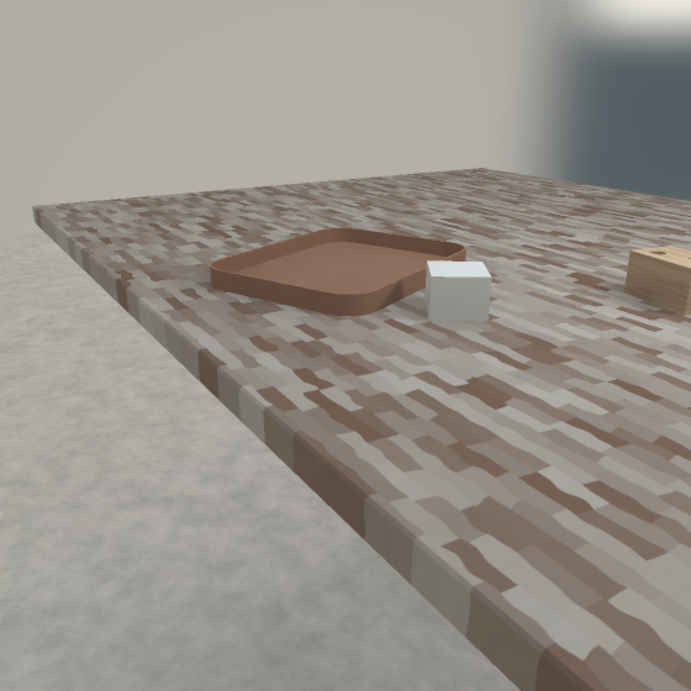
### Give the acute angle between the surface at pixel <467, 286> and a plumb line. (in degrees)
0 degrees.

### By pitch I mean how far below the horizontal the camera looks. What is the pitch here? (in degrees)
21 degrees.

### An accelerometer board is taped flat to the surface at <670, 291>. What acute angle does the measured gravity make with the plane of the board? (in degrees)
0 degrees.

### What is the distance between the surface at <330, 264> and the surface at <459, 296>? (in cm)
22 cm.

